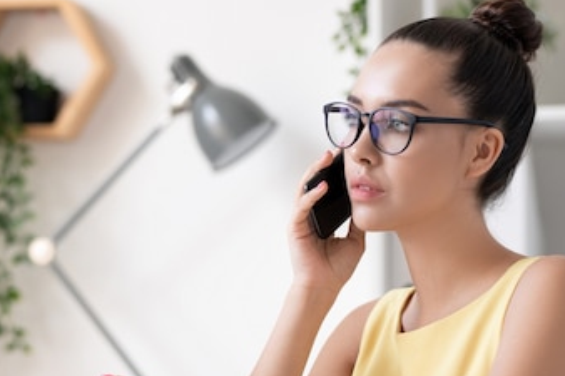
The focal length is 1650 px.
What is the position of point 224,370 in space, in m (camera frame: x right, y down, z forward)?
(-0.12, 0.39, 3.53)

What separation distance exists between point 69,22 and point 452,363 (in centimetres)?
218

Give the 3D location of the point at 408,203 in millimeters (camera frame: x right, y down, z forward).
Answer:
(126, 15, 1650)

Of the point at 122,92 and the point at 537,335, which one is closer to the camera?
the point at 537,335

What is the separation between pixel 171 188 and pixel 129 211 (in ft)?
0.35

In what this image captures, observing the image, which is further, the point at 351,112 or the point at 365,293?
the point at 365,293

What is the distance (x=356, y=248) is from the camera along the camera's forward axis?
185 cm

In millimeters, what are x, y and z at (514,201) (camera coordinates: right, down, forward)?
(426, 25, 3058)

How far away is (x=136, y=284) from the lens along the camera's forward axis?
142 inches

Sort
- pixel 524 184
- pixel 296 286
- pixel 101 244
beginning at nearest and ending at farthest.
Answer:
pixel 296 286, pixel 524 184, pixel 101 244

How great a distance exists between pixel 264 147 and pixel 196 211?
20 cm

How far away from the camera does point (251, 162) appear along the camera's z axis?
3.56 metres

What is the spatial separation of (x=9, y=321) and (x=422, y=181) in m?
2.16

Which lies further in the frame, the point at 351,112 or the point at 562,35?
the point at 562,35

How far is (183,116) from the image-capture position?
3.61 m

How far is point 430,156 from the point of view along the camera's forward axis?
1.64 meters

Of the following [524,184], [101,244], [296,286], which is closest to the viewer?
[296,286]

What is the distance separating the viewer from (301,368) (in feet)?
5.81

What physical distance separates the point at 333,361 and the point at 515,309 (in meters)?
0.31

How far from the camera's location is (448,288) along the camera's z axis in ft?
5.67

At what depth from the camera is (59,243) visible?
3645 mm

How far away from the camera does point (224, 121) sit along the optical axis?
338cm

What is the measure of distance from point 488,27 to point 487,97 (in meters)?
0.11
